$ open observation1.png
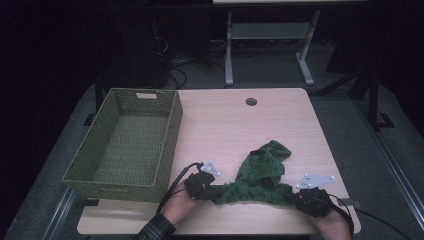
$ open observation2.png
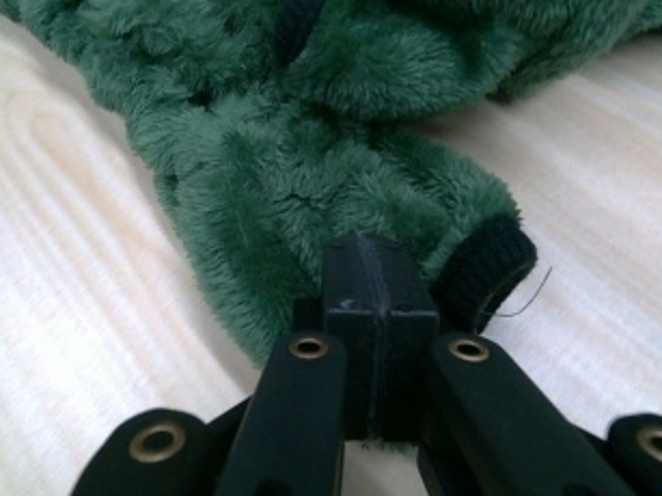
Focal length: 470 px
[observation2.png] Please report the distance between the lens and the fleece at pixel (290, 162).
Close to 10.5 centimeters.
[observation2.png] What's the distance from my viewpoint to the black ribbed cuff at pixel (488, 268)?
About 8.4 centimeters.
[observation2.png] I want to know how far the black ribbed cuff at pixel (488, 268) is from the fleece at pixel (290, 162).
I get 4.7 centimeters.
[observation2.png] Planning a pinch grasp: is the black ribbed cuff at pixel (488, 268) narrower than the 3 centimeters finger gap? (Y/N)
Y
